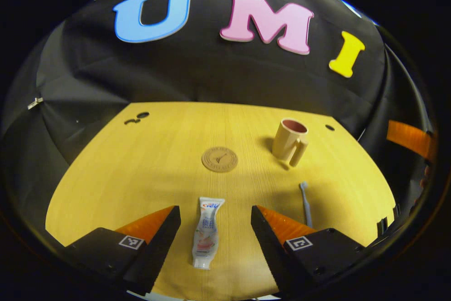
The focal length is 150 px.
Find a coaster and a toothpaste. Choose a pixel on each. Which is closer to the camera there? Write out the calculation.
Coaster: pixel (220, 159), depth ≈ 35.5 cm
Toothpaste: pixel (207, 232), depth ≈ 17.5 cm
Compare the depths: 17.5 < 35.5
Answer: toothpaste
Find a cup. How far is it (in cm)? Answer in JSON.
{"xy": [289, 140], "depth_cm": 31.5}
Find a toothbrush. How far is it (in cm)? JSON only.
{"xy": [305, 202], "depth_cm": 24.2}
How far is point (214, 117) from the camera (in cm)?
54.3
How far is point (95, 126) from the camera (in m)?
0.532
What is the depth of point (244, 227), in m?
0.214
